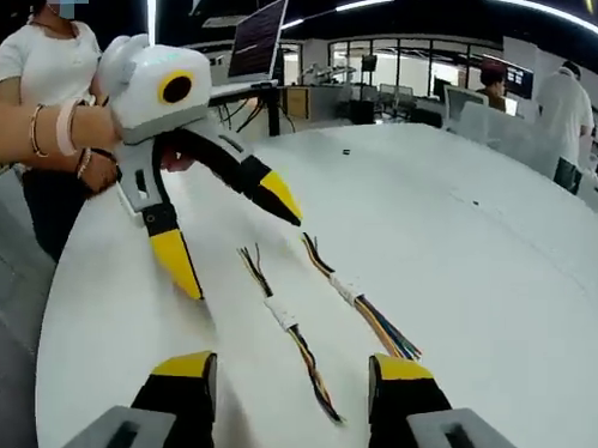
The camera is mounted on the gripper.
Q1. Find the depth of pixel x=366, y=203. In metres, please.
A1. 0.323

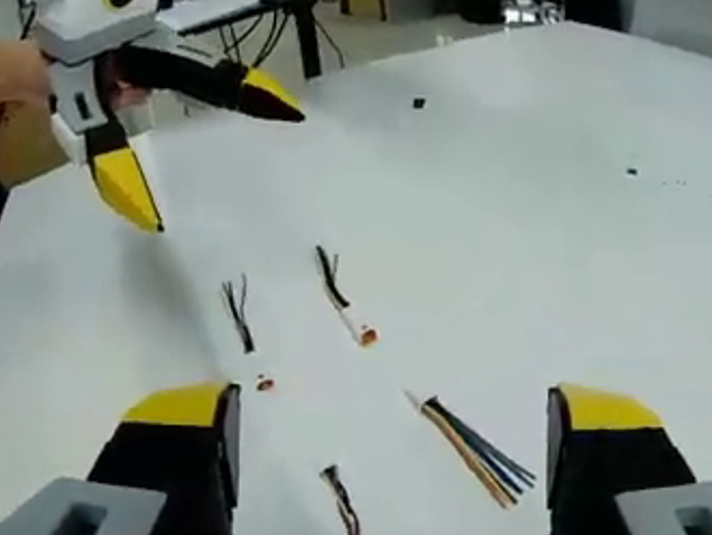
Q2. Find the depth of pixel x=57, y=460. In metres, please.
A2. 0.205

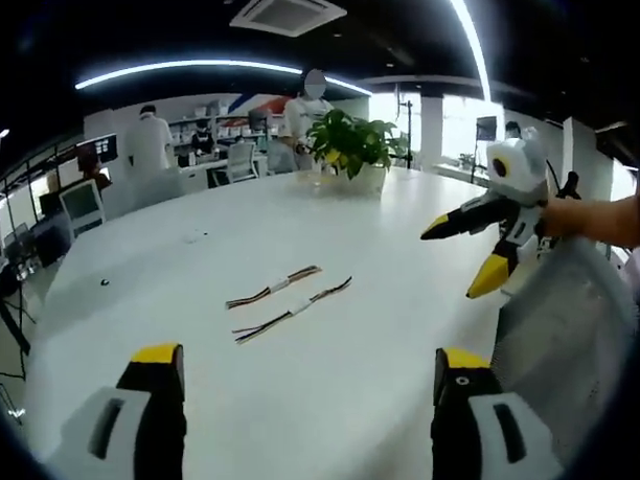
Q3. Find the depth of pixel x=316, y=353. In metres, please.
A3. 0.210

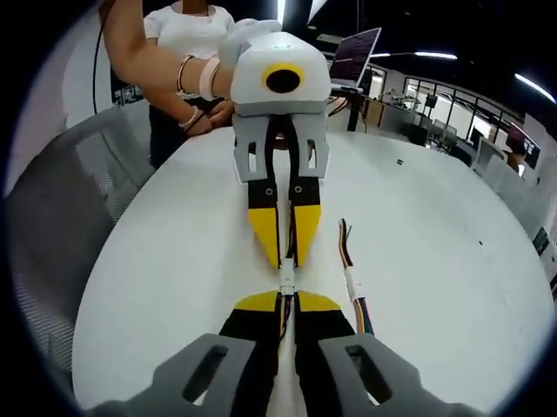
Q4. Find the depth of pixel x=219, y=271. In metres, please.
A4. 0.153

